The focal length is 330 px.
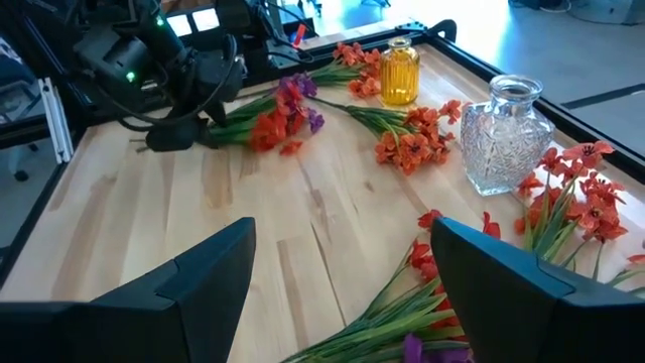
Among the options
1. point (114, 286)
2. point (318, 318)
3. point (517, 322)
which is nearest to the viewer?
point (517, 322)

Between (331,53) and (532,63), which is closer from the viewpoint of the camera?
(331,53)

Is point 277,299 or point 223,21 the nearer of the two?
point 277,299

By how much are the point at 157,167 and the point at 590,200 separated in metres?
0.548

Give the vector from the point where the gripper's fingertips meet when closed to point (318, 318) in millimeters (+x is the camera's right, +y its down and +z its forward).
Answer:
(-13, 110, 191)

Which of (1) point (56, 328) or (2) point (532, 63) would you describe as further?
(2) point (532, 63)

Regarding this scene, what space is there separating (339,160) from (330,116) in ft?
0.391

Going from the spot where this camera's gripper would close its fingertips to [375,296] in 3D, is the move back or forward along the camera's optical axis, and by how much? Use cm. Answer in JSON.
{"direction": "forward", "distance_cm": 19.9}

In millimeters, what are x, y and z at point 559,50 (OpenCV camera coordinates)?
(1771, -947, 2398)

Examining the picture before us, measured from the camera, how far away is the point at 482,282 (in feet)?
0.261

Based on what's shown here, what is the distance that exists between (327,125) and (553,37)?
115.96 inches

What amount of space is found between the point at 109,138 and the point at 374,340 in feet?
1.934

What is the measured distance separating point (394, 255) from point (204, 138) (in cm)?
31.5

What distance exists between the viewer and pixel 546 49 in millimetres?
2438

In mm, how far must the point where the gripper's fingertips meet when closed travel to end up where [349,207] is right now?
287

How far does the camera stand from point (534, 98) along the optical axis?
303 millimetres

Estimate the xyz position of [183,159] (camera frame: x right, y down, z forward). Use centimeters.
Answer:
(-21.7, -3.0, 51.7)

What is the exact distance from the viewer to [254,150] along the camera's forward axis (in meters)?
0.506

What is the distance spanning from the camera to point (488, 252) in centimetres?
7.8

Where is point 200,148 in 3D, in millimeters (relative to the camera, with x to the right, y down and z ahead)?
(-197, -49, 532)

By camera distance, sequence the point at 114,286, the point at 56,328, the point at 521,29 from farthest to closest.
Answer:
the point at 521,29 → the point at 114,286 → the point at 56,328

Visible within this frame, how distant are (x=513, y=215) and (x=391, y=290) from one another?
0.538 feet

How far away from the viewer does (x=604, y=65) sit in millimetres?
2172

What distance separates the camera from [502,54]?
2483mm

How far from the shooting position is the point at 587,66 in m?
2.191

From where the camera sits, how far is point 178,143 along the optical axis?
406 millimetres

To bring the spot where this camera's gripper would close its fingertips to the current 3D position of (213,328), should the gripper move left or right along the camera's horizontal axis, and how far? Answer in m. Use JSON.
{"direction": "left", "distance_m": 0.035}
